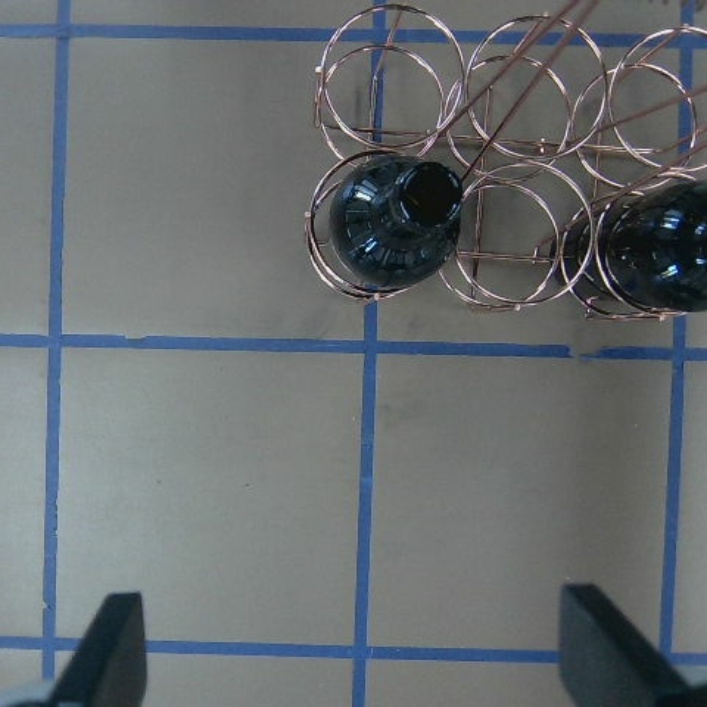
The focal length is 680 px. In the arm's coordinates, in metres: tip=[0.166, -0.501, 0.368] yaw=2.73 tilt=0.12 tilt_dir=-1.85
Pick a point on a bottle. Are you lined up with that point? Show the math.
Bottle: pixel (396, 206)
Where the gripper would land: (322, 442)
Error right in the image: about 0.028 m
Error up in the image: about 0.121 m
Image right, in the arm's axes = (cos(yaw), sin(yaw)) = (cos(2.73), sin(2.73)) = (-0.916, 0.400)
Image up, in the arm's axes = (-sin(yaw), cos(yaw)) = (-0.400, -0.916)
Move = error right * image right + error up * image up = 0.028 * (-0.916, 0.400) + 0.121 * (-0.400, -0.916) = (-0.074, -0.100) m
Target = tip + move = (0.166, -0.501) + (-0.074, -0.100) = (0.092, -0.601) m
Length of the move = sqrt((-0.074)^2 + (-0.100)^2) = 0.124 m
Lined up (within 0.02 m)? 0.124 >= 0.02, so no
